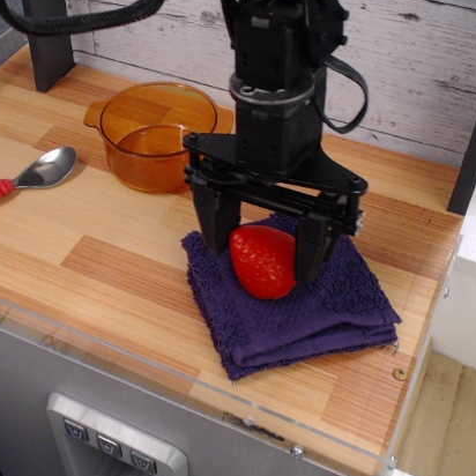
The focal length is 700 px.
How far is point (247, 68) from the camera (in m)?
0.323
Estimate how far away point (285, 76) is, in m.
0.314
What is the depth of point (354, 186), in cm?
33.7
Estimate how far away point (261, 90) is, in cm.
32.5
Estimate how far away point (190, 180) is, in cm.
39.3
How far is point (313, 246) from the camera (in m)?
0.356
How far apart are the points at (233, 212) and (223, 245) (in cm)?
2.0
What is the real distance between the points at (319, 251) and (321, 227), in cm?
1.6
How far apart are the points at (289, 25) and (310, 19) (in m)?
0.010
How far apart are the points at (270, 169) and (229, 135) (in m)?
0.043
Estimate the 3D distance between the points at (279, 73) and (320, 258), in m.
0.100
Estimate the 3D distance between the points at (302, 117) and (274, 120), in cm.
1.9
